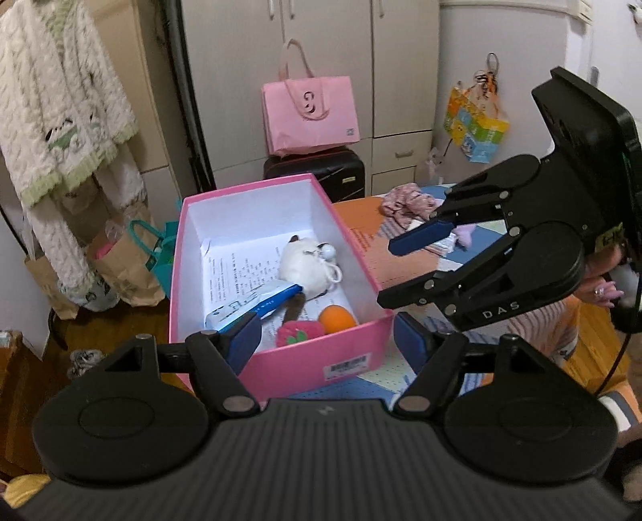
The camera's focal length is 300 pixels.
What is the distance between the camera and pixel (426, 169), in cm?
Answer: 134.4 centimeters
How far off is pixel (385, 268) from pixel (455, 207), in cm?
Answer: 25.1 centimeters
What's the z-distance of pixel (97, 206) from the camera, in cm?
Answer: 102.7 centimeters
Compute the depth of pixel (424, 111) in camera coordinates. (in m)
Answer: 1.236 meters
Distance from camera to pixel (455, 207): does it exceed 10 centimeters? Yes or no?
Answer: yes
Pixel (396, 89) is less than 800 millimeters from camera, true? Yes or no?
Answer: no
